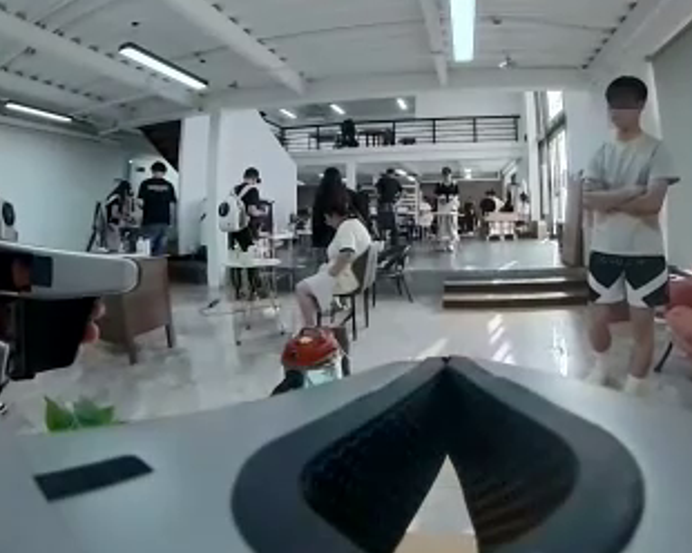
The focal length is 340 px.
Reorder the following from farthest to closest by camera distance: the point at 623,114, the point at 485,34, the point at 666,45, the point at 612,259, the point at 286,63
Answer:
the point at 286,63 > the point at 485,34 > the point at 666,45 > the point at 612,259 > the point at 623,114

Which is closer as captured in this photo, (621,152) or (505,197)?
(621,152)

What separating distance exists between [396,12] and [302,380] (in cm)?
295.1

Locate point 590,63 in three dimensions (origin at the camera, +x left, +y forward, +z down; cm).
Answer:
(-285.7, 274.7, -249.6)

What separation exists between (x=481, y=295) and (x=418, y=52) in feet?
9.447

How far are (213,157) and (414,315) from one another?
372.0 cm

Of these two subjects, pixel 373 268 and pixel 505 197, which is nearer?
pixel 373 268

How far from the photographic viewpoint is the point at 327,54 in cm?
333.8

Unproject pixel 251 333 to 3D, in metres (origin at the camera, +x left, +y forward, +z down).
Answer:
(0.867, 3.235, 0.527)

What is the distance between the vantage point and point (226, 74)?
3951mm

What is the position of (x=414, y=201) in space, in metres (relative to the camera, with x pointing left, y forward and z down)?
(-1.017, 4.991, -1.127)

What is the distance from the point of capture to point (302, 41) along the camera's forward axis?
3037mm

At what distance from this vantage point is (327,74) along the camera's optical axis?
3917 millimetres

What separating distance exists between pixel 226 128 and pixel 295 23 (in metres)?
2.619

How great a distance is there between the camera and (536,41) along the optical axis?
2504 millimetres

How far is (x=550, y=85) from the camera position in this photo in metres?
3.114

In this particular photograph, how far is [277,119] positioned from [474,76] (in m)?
3.383

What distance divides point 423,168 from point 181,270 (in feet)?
13.689

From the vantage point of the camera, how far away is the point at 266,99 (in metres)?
4.390

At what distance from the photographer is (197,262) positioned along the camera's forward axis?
216.80 inches

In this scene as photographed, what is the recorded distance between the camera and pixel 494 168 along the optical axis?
469.7 cm

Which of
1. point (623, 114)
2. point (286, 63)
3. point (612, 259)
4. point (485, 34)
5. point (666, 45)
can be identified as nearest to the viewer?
point (623, 114)
